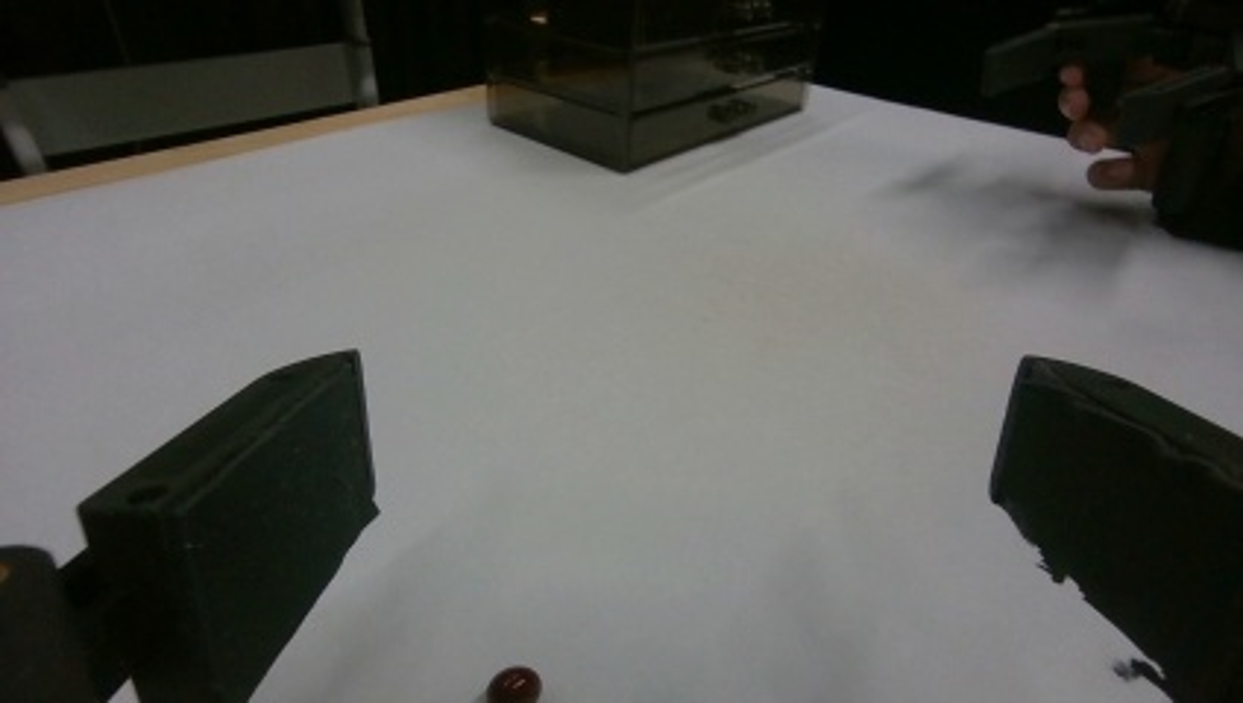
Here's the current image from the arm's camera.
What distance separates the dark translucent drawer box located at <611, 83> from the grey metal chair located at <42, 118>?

139.9cm

